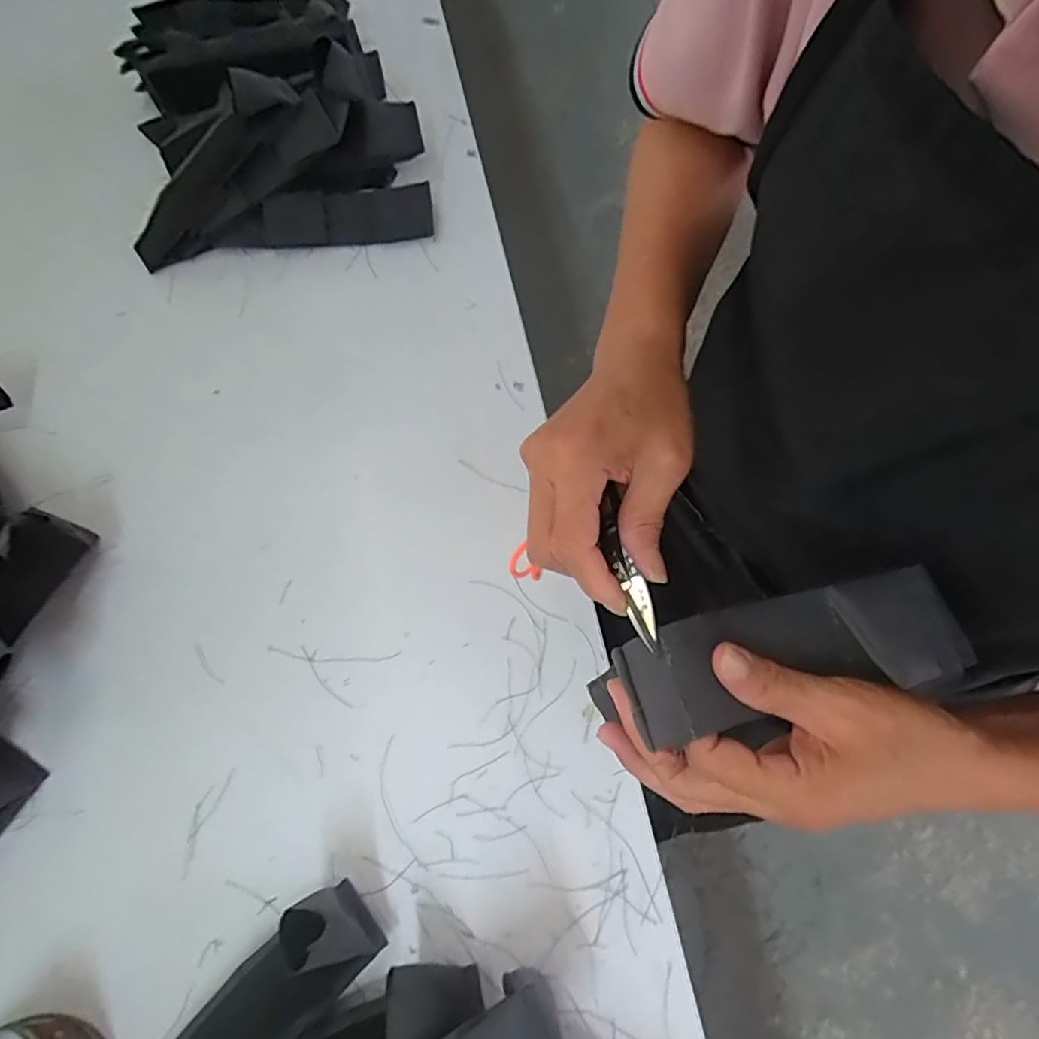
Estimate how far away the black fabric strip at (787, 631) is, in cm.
23.8
